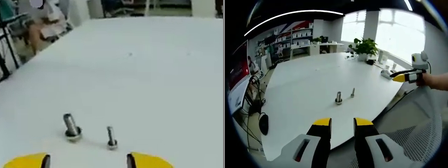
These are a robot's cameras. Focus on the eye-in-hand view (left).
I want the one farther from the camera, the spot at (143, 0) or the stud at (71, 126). the spot at (143, 0)
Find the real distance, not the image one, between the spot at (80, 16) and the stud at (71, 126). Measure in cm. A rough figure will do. about 361 centimeters
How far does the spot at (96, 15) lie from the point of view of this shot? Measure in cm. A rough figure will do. about 402 centimeters
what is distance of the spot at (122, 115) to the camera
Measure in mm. about 415 millimeters
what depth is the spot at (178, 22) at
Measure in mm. about 963 millimeters
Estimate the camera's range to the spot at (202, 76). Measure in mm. about 493 millimeters
